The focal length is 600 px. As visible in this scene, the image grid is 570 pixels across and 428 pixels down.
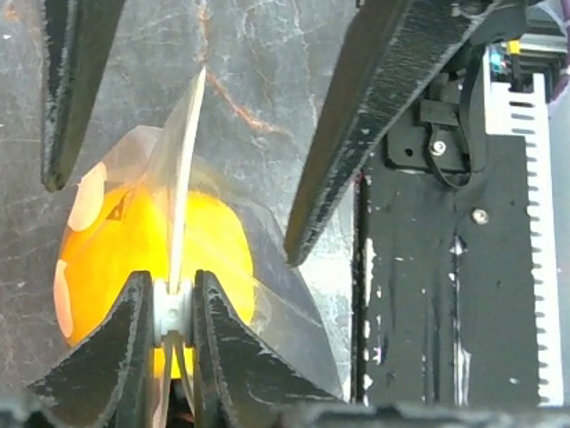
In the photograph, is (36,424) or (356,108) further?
(356,108)

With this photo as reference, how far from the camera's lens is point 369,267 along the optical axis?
0.422m

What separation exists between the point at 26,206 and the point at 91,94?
10.79 inches

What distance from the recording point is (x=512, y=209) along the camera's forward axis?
443 millimetres

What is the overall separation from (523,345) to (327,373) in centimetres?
13.0

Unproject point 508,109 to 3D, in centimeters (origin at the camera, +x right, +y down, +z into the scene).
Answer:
(15.9, -7.6, 46.5)

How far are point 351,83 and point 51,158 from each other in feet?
0.251

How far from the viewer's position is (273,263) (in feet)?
1.348

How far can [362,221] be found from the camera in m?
0.432

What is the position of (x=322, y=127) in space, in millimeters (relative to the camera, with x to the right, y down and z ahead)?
(9, -23, 163)

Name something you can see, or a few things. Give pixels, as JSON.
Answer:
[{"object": "zipper", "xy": [184, 152]}, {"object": "citrus", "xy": [140, 247]}]

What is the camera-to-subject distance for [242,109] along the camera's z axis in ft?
1.434

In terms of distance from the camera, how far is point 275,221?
0.420 metres

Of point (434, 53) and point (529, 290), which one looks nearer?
point (434, 53)

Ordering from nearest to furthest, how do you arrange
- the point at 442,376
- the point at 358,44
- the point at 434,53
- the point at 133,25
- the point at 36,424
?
the point at 36,424 < the point at 434,53 < the point at 358,44 < the point at 442,376 < the point at 133,25

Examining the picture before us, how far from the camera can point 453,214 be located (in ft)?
1.436

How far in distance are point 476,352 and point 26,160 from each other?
33.3 centimetres

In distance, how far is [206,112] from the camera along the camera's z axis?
17.04 inches
